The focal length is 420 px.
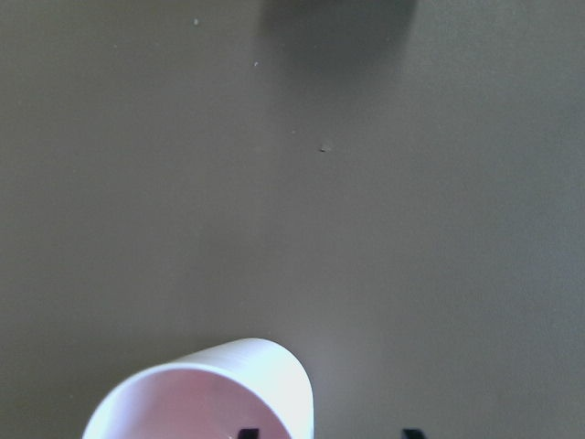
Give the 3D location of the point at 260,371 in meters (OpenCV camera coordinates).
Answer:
(-0.012, 0.058, 0.159)

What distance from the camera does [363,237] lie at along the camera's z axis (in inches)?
8.15

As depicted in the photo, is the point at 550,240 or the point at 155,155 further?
the point at 155,155

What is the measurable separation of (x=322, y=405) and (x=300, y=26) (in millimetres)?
191

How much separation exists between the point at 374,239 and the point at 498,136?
0.075 meters

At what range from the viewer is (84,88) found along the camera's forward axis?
0.783 feet

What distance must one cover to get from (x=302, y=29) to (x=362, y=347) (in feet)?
0.535

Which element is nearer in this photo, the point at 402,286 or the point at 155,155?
the point at 402,286

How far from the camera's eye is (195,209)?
0.731 ft

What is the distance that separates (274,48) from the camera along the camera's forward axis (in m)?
0.220

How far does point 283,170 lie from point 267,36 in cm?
7.2

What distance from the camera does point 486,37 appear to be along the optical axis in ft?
0.664

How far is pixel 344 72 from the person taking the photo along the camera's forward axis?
0.213 meters

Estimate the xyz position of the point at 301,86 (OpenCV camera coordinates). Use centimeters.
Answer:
(0.4, -6.8, 21.7)

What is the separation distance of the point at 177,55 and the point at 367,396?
0.202 meters

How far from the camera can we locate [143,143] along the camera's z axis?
23.0 cm

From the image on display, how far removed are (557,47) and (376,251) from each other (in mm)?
128

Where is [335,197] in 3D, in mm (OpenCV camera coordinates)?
(21, -10, 210)

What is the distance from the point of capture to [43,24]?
0.246m

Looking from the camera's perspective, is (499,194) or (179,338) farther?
(179,338)

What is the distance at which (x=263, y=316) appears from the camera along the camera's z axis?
0.699 feet
